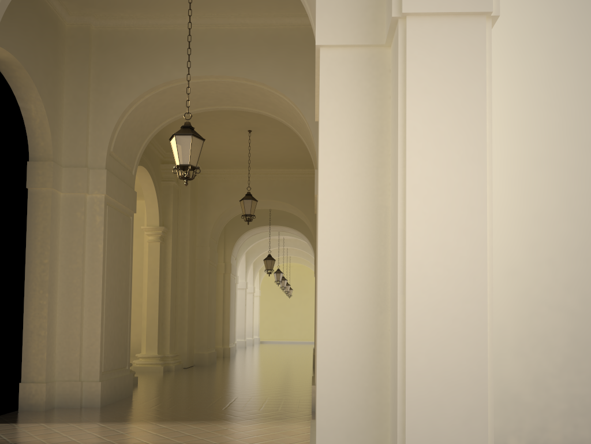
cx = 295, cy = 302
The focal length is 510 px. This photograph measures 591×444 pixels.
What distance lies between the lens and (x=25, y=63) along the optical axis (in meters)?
7.42

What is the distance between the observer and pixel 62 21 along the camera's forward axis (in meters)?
8.48

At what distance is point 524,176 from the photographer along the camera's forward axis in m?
5.25

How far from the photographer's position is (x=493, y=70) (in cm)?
531

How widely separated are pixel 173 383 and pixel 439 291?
9.45 metres

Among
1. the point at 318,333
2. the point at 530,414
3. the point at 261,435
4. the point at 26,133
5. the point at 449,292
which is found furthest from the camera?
the point at 26,133

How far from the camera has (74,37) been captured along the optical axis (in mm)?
8622

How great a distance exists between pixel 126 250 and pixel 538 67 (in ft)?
24.1

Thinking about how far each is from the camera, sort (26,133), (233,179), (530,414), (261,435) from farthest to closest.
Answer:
(233,179)
(26,133)
(261,435)
(530,414)

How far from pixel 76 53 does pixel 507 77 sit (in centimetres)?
706

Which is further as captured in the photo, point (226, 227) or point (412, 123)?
point (226, 227)

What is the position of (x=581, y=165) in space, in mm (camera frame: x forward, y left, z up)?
(5232, -2960, 1417)

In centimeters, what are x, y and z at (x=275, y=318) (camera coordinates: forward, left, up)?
(4360, 172, -133)

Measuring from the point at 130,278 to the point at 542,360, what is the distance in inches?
294

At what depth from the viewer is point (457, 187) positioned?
3.47m

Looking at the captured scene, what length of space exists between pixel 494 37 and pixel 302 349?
24.6 meters

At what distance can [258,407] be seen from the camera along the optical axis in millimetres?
8593

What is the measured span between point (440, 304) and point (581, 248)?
2683mm

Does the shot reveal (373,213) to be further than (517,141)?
No

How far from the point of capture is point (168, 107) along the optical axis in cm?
945

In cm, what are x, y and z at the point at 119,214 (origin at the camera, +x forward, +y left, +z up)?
(923, 322, 161)

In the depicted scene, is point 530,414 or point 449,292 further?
point 530,414

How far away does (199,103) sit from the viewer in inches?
380
